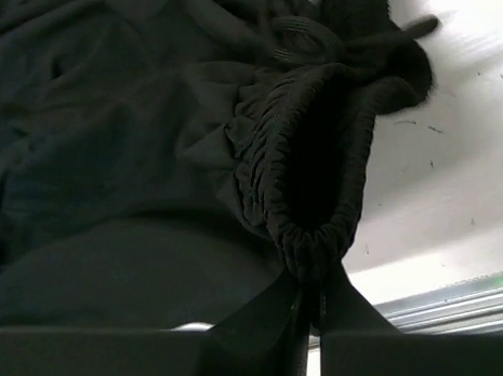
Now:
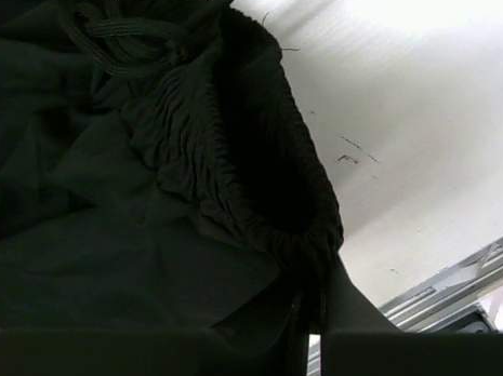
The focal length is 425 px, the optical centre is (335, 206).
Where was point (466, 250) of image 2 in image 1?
out of view
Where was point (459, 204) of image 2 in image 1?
out of view
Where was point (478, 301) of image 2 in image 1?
out of view
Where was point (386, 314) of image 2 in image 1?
out of view
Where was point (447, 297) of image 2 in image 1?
out of view
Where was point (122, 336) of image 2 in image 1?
on the gripper
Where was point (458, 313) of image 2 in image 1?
out of view
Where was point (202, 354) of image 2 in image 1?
on the gripper
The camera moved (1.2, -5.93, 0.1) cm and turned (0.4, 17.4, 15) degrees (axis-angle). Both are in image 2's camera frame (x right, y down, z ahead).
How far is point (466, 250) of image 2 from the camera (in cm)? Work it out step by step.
Match in image 1: out of view, so can't triangulate
Estimated depth ≈ 33.4 cm
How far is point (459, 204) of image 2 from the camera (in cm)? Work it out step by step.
Match in image 1: out of view, so can't triangulate
Estimated depth ≈ 31.4 cm
